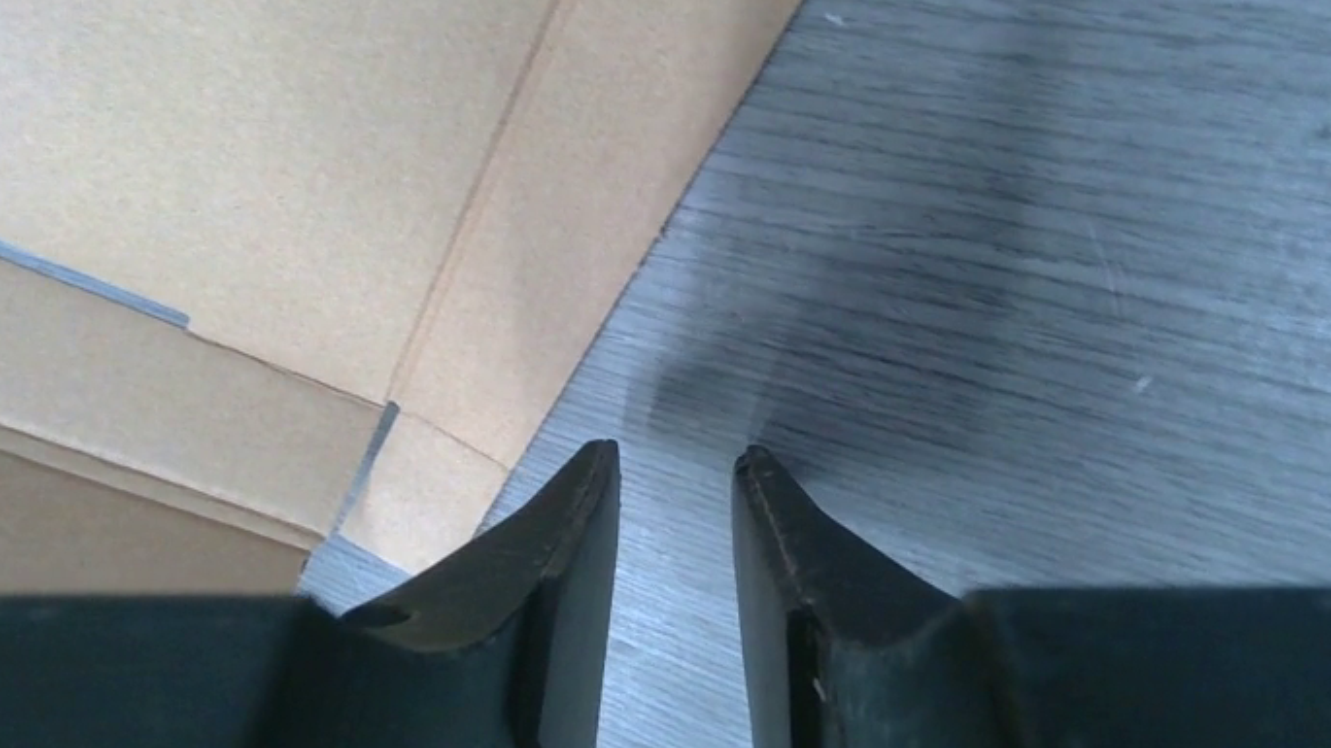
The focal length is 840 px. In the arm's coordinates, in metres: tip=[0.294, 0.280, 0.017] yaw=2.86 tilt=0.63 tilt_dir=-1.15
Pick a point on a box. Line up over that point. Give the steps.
Box: pixel (300, 125)
Where the gripper would land: (684, 447)
Error right in the picture ≈ -0.070 m
Error up in the picture ≈ 0.055 m
Picture right, in the arm's axes = (cos(yaw), sin(yaw)) = (cos(2.86), sin(2.86)) = (-0.961, 0.278)
Picture up, in the arm's axes = (-sin(yaw), cos(yaw)) = (-0.278, -0.961)
Move = error right · picture right + error up · picture up = -0.070 · (-0.961, 0.278) + 0.055 · (-0.278, -0.961) = (0.052, -0.072) m
Goal = tip + move = (0.294, 0.280) + (0.052, -0.072) = (0.346, 0.208) m
Length of the move = √(0.052² + (-0.072)²) = 0.089 m
Lined up before moving (within 0.02 m)? 0.089 ≥ 0.02, so no
